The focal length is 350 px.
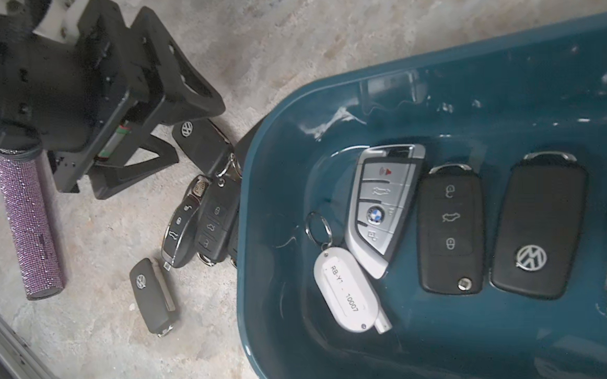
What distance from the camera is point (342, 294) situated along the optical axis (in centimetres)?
22.7

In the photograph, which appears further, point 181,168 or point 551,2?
point 181,168

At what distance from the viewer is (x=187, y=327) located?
0.303 meters

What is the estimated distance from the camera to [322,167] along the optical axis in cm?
25.5

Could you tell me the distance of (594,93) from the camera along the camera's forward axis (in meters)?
0.188

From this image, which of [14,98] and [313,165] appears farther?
[313,165]

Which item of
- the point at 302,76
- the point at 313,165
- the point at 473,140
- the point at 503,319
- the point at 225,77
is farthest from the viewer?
the point at 225,77

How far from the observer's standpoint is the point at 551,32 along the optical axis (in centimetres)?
15.5

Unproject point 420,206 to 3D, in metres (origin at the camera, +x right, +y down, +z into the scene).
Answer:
(0.067, 0.011, 0.213)

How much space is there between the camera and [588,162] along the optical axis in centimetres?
19.6

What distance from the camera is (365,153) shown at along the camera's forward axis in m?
0.235

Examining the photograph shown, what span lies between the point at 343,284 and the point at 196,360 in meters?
0.163

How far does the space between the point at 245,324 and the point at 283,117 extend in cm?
11.4

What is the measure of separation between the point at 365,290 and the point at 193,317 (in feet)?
0.550

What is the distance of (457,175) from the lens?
8.20 inches

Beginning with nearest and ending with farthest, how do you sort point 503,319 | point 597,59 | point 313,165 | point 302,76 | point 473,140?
point 597,59
point 503,319
point 473,140
point 313,165
point 302,76

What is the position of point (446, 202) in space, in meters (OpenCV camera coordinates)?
(0.079, 0.008, 0.206)

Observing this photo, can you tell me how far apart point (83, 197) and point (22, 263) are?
105 millimetres

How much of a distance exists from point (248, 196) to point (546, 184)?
0.504 ft

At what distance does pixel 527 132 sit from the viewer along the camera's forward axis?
8.23 inches

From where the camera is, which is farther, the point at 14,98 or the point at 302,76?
the point at 302,76

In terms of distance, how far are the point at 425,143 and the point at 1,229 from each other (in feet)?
1.927

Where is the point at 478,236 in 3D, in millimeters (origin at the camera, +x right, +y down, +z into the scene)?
(93, 25, 197)
